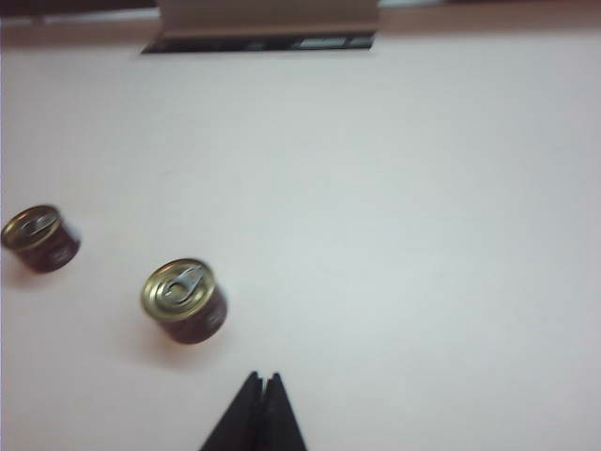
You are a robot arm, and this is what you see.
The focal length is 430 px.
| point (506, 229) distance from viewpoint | 0.345 m |
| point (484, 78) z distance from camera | 0.495 m |
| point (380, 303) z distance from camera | 0.317 m |
